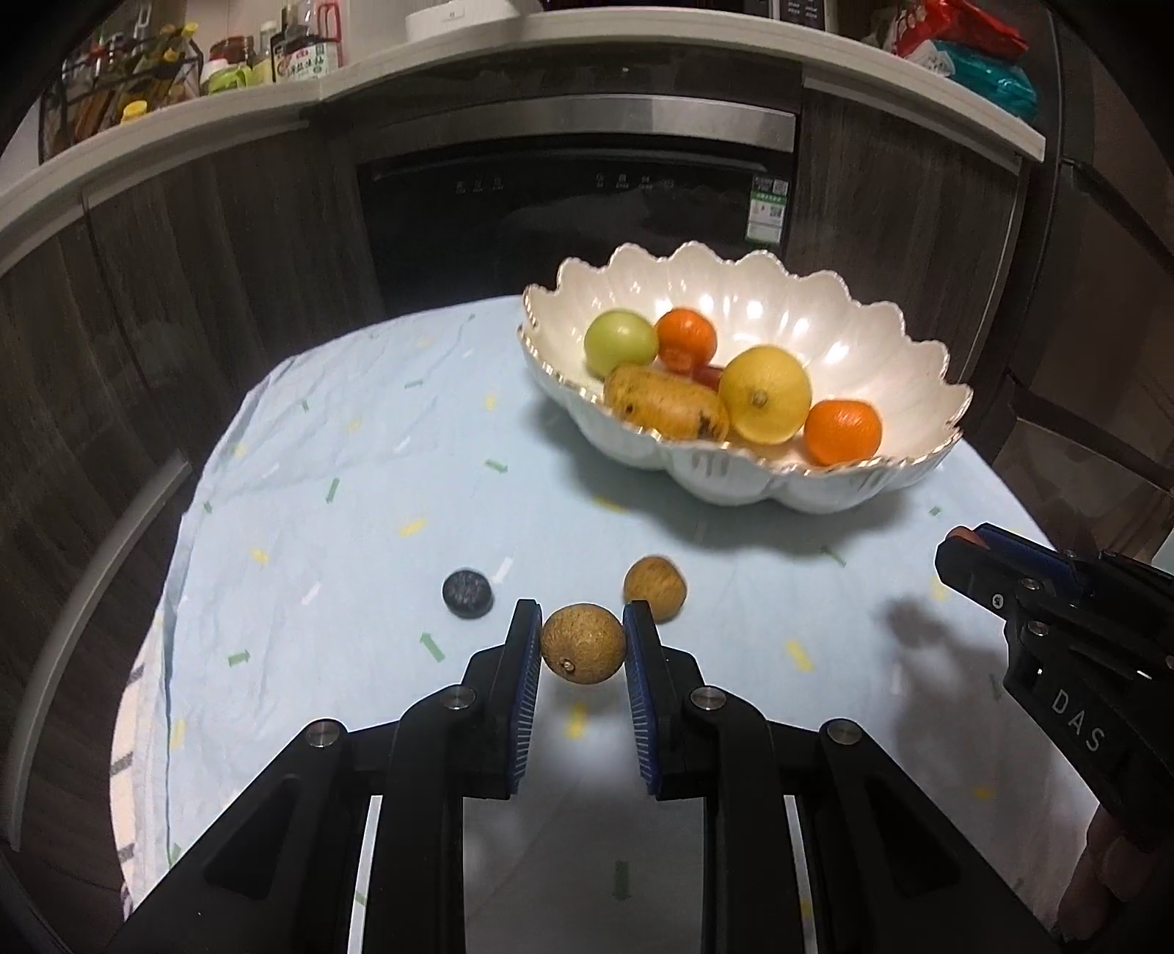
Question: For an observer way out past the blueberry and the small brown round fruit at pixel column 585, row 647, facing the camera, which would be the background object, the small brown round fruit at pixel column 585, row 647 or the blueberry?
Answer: the small brown round fruit

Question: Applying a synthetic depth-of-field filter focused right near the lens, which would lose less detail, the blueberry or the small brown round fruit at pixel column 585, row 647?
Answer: the small brown round fruit

